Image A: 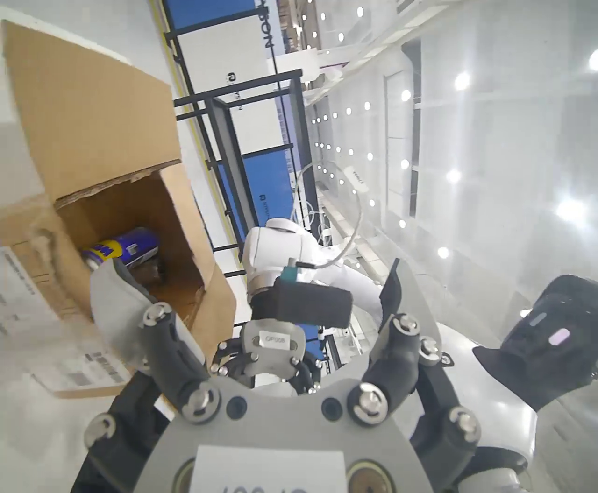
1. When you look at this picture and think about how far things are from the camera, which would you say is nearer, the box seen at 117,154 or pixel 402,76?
the box seen at 117,154
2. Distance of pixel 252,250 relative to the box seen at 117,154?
roughly 0.19 m
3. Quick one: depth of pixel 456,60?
roughly 3.25 m
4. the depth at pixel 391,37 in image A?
roughly 3.61 m
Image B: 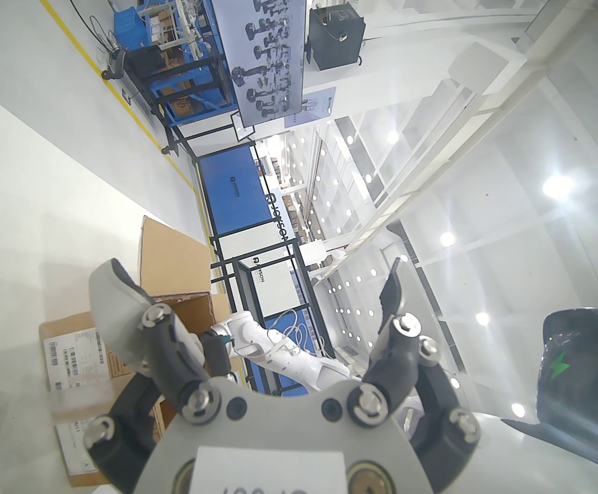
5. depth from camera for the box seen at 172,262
roughly 0.41 m
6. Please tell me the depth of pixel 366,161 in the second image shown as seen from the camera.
roughly 4.98 m
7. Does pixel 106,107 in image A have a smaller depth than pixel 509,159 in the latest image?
yep
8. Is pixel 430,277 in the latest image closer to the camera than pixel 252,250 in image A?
nope
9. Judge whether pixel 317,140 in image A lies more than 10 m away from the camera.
nope
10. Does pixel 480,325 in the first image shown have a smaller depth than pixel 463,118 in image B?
nope
